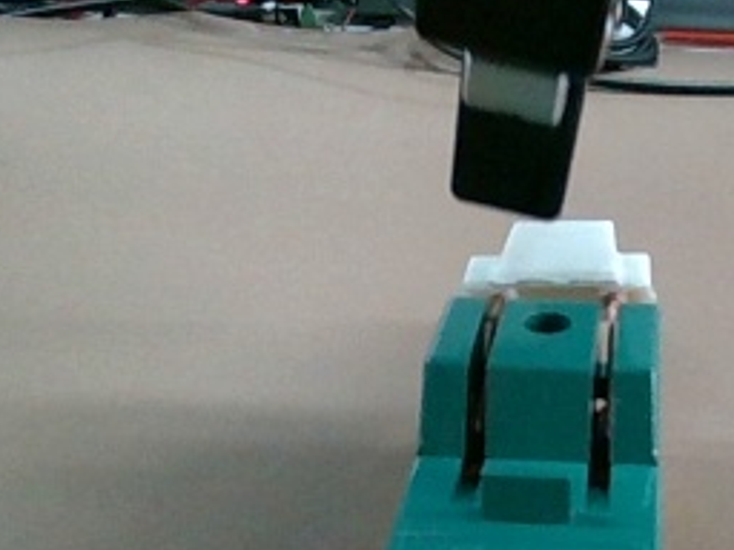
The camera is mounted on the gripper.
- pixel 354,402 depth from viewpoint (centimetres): 28
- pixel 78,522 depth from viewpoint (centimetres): 24
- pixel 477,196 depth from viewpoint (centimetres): 20
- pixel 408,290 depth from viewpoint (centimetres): 33
